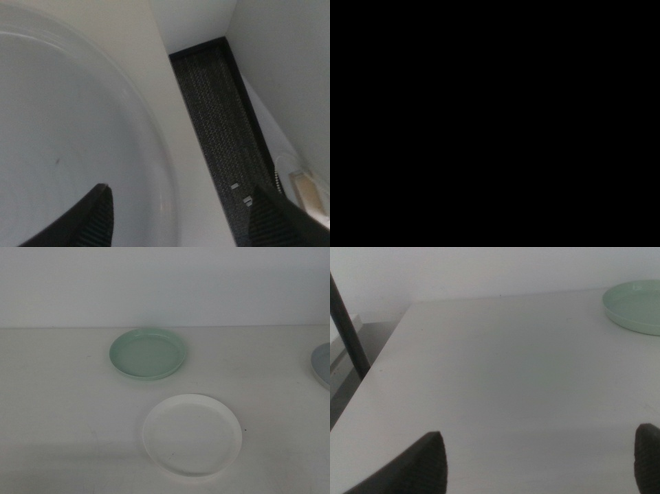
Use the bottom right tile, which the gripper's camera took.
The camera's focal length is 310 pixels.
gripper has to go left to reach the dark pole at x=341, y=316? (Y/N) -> Y.
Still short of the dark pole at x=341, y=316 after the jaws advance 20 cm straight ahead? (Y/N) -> Y.
